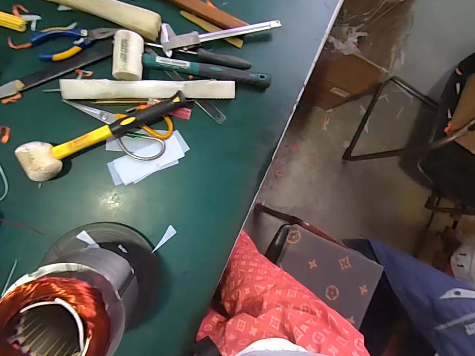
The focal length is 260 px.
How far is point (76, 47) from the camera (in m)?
0.445
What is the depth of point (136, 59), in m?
0.453
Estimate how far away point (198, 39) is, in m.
0.482
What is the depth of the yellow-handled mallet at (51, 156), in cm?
44.8
